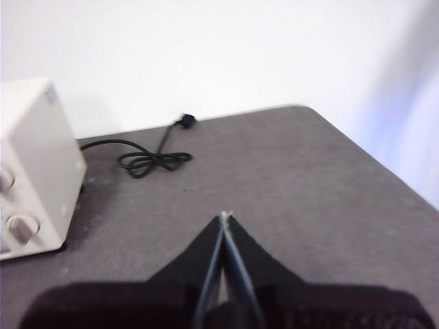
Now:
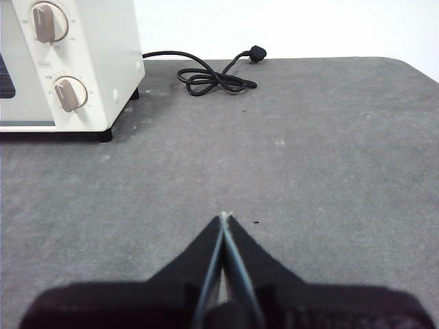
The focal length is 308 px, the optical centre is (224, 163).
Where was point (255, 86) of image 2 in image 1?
[190, 158]
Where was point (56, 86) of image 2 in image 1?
[10, 226]
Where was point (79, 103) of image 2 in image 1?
[33, 233]
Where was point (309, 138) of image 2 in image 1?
[242, 212]
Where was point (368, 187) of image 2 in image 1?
[292, 257]
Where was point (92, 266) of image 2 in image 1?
out of view
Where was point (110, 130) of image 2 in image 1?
[64, 243]
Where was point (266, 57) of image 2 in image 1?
[196, 120]
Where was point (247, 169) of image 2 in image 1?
hidden
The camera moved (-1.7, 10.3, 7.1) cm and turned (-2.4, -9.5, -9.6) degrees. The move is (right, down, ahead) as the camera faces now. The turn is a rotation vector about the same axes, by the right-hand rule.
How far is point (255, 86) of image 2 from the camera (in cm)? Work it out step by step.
Match in image 1: (190, 158)
Lens distortion: small
Corrected for the turn = (190, 158) rotated by (2.4, 9.5, 9.6) degrees = (243, 144)
Parallax in y = 144 - 86 = 58 px
Pixels from centre = 144 - 163 = -19 px
Depth = (focal length × move down - pixels from centre × move ahead) / parallax = (308 × 10.3 - (-19) × 7.1) / 58 = (3172.4 - (-134.9)) / 58 = 3307.3 / 58 = 57.0 cm
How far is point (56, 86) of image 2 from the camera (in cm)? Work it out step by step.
Match in image 1: (10, 226)
Lens distortion: small
Corrected for the turn = (10, 226) rotated by (2.4, 9.5, 9.6) degrees = (74, 179)
Parallax in y = 179 - 86 = 93 px
Pixels from centre = 179 - 163 = 16 px
Depth = (focal length × move down - pixels from centre × move ahead) / parallax = (308 × 10.3 - 16 × 7.1) / 93 = (3172.4 - 113.6) / 93 = 3058.8 / 93 = 32.9 cm
